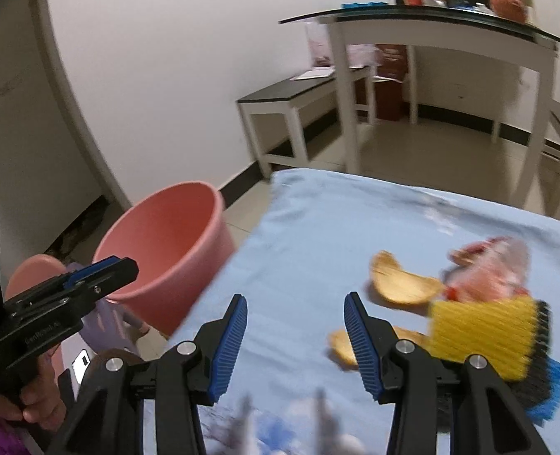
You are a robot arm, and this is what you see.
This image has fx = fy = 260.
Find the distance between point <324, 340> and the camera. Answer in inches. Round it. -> 8 inches
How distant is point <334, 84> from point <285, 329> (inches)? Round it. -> 47 inches
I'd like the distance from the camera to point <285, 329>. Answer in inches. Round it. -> 8 inches
